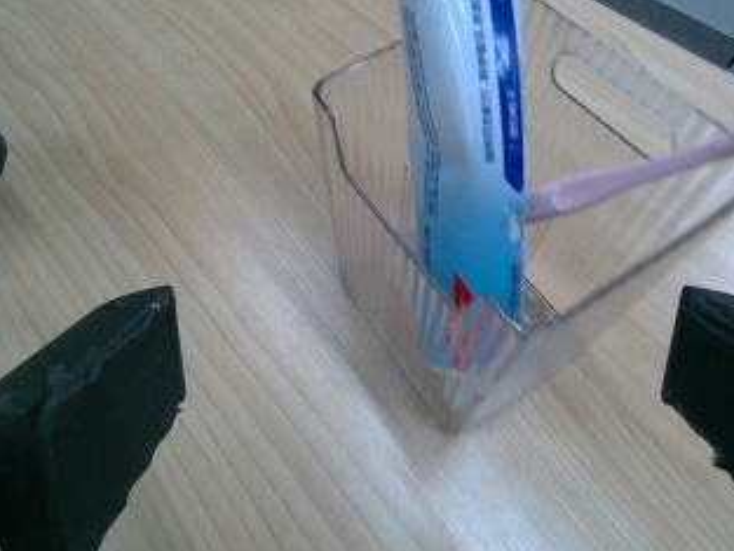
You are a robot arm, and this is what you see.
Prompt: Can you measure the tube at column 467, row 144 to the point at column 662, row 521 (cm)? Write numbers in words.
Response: Sixteen centimetres

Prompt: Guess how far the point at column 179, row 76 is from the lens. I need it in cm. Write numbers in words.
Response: Thirty-four centimetres

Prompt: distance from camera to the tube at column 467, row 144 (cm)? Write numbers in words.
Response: Sixteen centimetres

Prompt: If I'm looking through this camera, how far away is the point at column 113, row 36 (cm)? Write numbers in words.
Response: Thirty-six centimetres

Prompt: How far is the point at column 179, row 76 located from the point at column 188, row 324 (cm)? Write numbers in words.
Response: Nineteen centimetres

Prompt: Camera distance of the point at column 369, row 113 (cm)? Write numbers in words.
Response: Nineteen centimetres

